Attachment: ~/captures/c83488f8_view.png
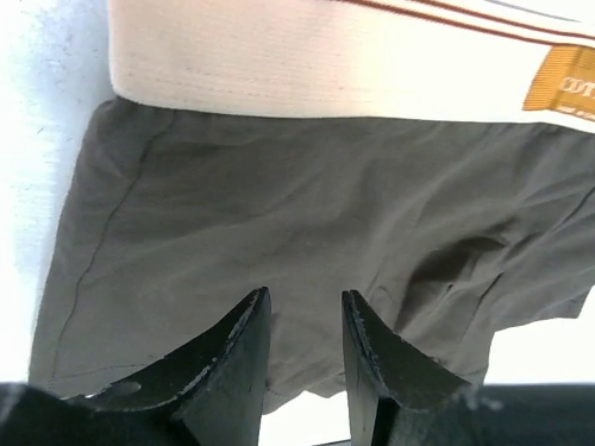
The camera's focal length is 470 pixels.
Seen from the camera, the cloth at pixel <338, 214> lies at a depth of 18.7 centimetres.
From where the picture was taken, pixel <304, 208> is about 18.0 centimetres away.
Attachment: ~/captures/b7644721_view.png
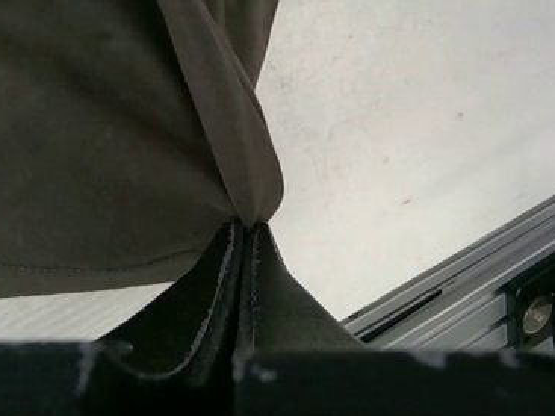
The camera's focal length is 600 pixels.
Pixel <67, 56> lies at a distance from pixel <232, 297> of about 14.1 centimetres.
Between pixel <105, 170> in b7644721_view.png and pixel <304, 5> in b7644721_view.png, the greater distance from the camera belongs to pixel <304, 5> in b7644721_view.png.
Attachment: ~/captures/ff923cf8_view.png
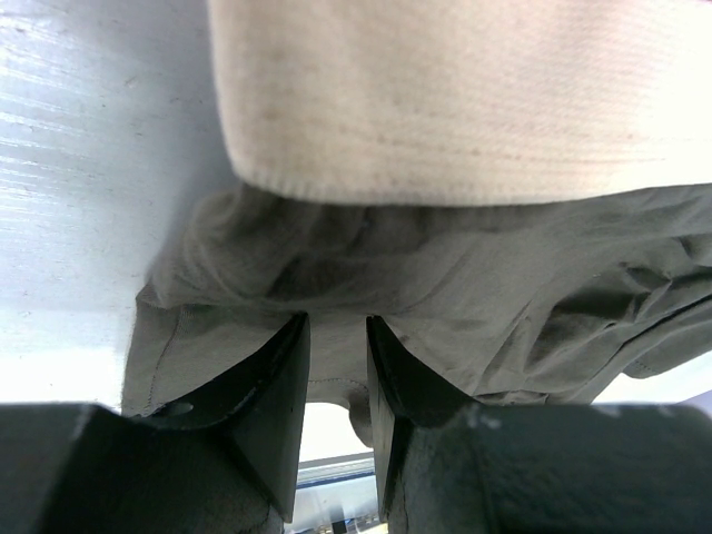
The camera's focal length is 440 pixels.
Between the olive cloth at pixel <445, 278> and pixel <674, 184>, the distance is 7.3 centimetres.
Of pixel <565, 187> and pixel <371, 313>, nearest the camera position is pixel <565, 187>.
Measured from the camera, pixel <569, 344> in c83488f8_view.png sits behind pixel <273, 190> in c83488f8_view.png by 24.8 centimetres.
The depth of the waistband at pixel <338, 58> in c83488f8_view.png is 13.9 centimetres.
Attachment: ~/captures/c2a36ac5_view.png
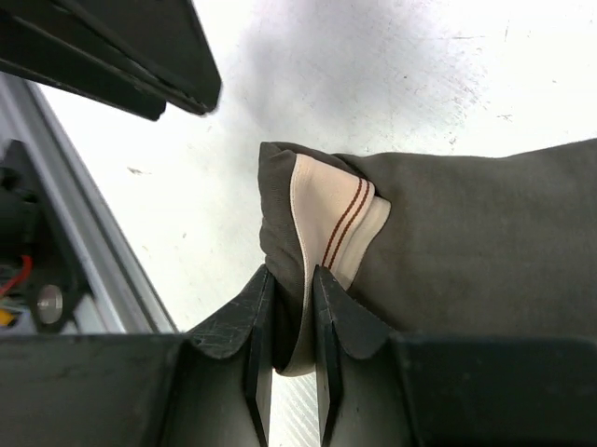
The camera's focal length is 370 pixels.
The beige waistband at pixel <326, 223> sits 14.0 centimetres from the camera.
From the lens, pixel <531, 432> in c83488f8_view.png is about 3.0 centimetres away.
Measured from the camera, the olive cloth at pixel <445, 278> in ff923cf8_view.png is 14.1 centimetres away.
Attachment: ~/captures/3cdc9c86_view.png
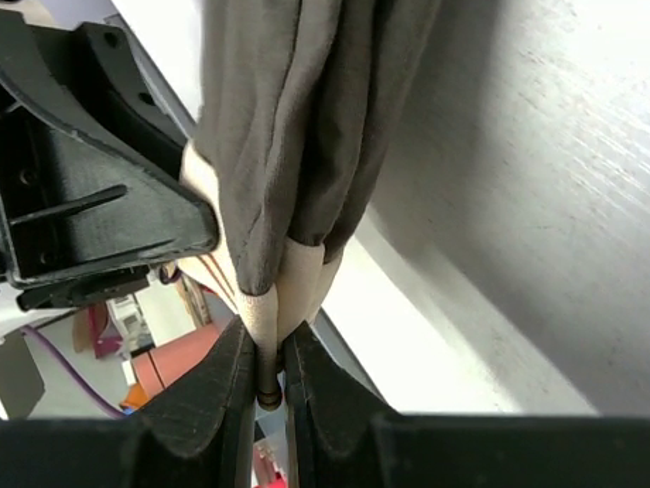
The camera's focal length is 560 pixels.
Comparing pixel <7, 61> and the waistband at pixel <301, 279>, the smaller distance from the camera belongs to the waistband at pixel <301, 279>.
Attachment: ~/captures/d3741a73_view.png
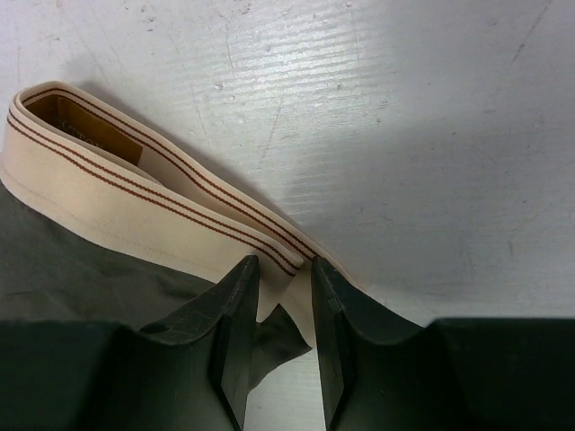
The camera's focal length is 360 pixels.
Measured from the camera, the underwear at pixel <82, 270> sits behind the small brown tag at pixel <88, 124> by 4.7 centimetres.
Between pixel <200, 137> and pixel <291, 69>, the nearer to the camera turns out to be pixel <291, 69>.
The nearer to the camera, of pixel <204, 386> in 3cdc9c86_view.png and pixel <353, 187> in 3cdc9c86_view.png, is pixel <204, 386> in 3cdc9c86_view.png.
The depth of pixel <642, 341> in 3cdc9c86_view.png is 10.5 centimetres.
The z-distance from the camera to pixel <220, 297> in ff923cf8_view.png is 12.1 centimetres.
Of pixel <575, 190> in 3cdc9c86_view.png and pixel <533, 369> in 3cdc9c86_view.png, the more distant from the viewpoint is pixel <533, 369> in 3cdc9c86_view.png.
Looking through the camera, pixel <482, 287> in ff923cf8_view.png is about 15.0 centimetres away.
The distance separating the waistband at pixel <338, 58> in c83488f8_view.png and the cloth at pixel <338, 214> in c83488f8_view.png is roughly 6.6 centimetres.
